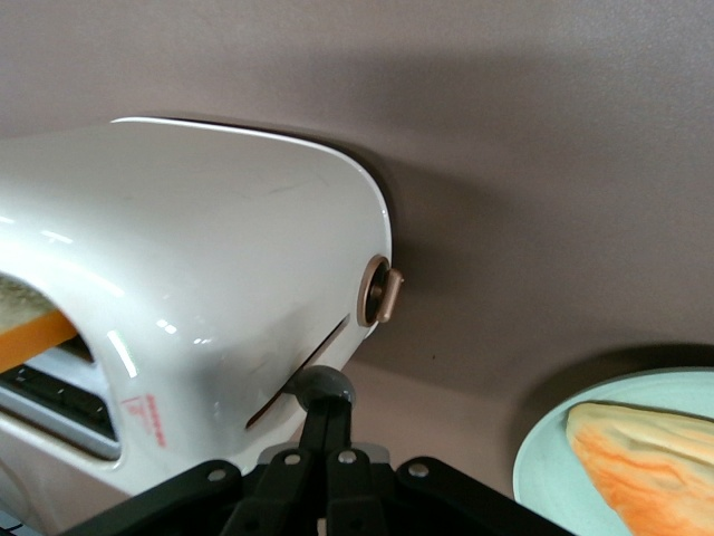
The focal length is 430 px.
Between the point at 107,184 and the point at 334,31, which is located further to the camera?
the point at 334,31

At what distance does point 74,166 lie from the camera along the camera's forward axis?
17.7 centimetres

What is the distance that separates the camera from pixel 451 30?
0.680 ft

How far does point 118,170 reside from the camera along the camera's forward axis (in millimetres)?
179

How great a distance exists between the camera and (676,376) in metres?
0.221

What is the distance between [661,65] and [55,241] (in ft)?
0.797

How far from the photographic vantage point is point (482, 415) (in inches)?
11.55

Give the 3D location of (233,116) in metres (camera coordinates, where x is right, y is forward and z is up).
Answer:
(-0.082, 0.274, 0.097)

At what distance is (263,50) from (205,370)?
0.197 meters

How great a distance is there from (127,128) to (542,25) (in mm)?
232

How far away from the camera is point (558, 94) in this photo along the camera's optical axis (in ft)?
0.659

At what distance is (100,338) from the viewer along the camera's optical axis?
13.4 centimetres

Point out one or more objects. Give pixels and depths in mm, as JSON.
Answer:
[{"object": "round tan dial", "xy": [379, 290], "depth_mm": 230}, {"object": "small pale grey knob-like button", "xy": [325, 386], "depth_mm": 155}]

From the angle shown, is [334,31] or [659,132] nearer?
[659,132]

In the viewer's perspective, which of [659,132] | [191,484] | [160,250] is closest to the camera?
[191,484]

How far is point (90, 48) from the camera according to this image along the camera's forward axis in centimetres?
29.8

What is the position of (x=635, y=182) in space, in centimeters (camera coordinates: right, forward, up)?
(13.0, 20.3, 4.1)
